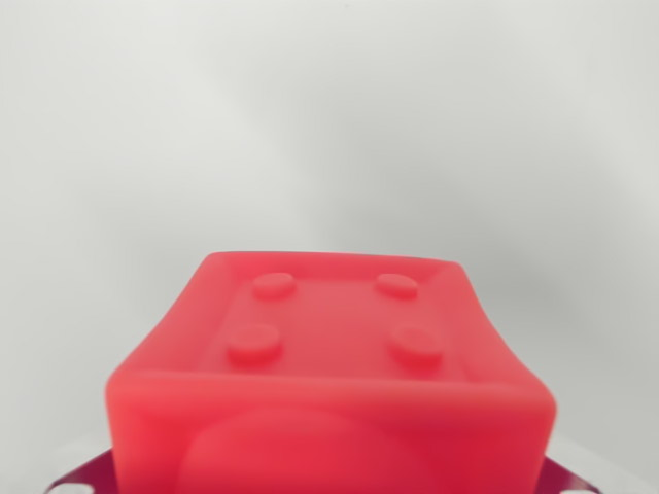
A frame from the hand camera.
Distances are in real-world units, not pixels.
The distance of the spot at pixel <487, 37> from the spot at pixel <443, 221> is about 7.2 cm.
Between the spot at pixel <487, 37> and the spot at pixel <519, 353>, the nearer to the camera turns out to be the spot at pixel <487, 37>.
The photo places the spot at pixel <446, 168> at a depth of 21.1 cm.
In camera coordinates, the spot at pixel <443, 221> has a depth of 21.7 cm.
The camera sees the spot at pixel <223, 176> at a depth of 21.2 cm.
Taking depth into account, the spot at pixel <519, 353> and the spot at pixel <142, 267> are 16.8 cm apart.
